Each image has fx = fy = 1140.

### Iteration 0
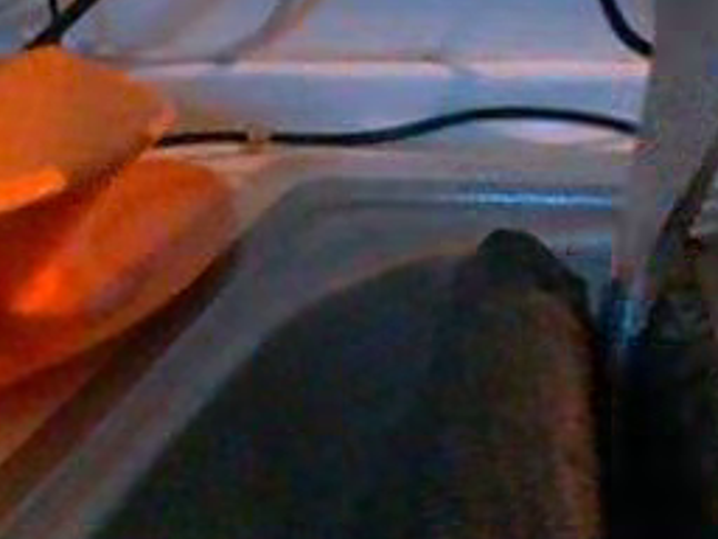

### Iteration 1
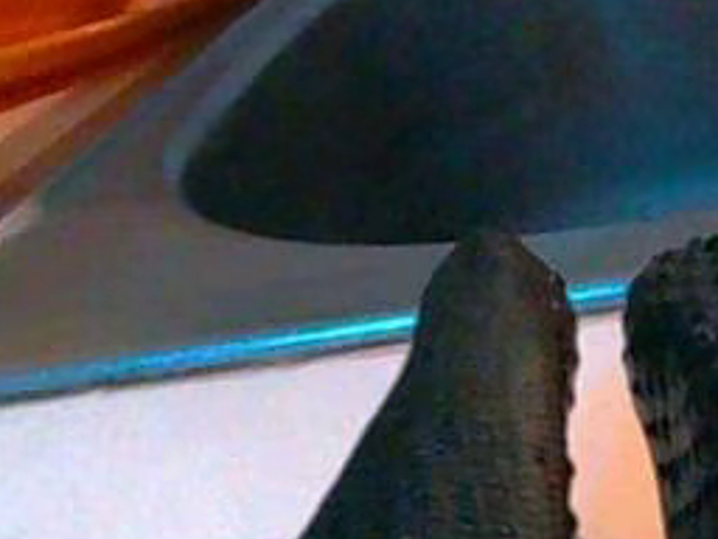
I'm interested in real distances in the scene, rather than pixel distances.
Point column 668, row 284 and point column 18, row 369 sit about 0.129 m from each other.
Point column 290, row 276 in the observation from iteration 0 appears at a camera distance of 0.395 m.
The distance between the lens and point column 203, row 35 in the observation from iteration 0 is 0.533 m.
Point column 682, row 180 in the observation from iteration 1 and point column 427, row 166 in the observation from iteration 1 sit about 0.130 m from each other.
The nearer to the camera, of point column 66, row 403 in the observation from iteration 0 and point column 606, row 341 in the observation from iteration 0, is point column 606, row 341 in the observation from iteration 0.
